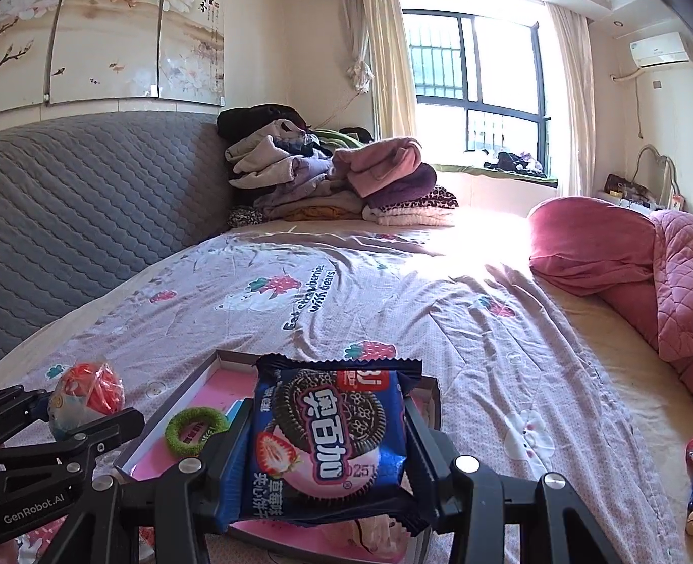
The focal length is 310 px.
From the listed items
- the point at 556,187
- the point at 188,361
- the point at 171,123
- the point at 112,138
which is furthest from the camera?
the point at 556,187

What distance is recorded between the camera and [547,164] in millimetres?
2713

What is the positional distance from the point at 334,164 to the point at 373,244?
0.579 meters

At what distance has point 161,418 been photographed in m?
0.286

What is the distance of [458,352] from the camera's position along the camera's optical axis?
17.01 inches

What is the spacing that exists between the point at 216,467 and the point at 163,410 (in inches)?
11.93

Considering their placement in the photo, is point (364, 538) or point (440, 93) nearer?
point (364, 538)

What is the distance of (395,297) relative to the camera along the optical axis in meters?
0.578

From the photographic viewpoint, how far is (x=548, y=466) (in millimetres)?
229

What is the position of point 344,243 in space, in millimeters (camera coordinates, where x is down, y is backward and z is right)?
(-111, -883, -4)

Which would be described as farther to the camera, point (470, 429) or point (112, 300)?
point (112, 300)

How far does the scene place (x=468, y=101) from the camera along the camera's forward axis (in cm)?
278.9

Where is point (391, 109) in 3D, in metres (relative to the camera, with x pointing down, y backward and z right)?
(-1.421, -2.250, 0.382)

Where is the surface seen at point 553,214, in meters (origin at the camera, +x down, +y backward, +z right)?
(-0.196, -0.666, 0.540)

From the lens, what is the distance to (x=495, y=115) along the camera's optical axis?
109.28 inches

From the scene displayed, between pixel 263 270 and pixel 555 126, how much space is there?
128.06 inches

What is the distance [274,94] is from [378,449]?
273.8 cm

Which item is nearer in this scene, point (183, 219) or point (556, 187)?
point (183, 219)

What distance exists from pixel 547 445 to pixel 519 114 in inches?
141.32

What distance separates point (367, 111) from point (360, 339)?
252.7cm

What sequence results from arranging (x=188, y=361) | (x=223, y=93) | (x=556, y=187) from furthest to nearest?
(x=556, y=187)
(x=223, y=93)
(x=188, y=361)

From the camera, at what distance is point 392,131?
2.323 metres

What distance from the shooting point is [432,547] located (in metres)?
0.173
